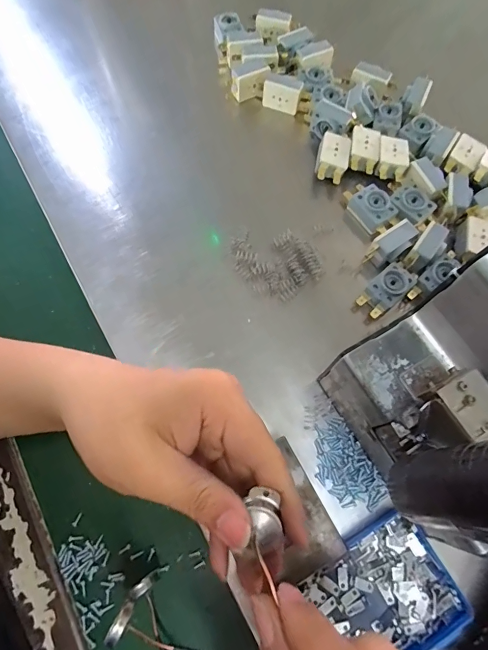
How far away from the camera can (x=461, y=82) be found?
46.0cm

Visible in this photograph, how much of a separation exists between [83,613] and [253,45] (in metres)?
0.534

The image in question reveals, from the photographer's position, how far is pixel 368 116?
375 mm

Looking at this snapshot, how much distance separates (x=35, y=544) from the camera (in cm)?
27.6

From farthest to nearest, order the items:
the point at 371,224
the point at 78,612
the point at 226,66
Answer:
1. the point at 226,66
2. the point at 371,224
3. the point at 78,612

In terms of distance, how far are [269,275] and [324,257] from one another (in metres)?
0.053

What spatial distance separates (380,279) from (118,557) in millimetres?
292

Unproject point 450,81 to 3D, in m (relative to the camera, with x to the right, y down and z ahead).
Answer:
(0.251, -0.296, 0.460)

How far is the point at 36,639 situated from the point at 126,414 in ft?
0.659

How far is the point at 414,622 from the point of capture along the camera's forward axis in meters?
0.238

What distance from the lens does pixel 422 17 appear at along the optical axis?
0.469 m

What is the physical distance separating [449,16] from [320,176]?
32.4 centimetres

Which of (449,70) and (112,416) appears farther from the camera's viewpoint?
(449,70)

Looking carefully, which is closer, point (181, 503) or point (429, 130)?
point (181, 503)

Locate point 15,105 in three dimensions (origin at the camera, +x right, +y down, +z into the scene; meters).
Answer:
(-0.240, -0.231, 0.400)

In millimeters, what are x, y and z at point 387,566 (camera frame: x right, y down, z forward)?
(94, 158, 249)

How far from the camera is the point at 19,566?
270 millimetres

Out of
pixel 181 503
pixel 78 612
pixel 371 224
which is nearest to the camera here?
pixel 181 503

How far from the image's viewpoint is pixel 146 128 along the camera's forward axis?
1.264 m

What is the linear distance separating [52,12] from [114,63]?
8.93 inches

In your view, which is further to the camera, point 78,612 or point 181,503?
point 78,612

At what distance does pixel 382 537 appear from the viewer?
254 millimetres

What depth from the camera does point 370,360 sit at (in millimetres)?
223
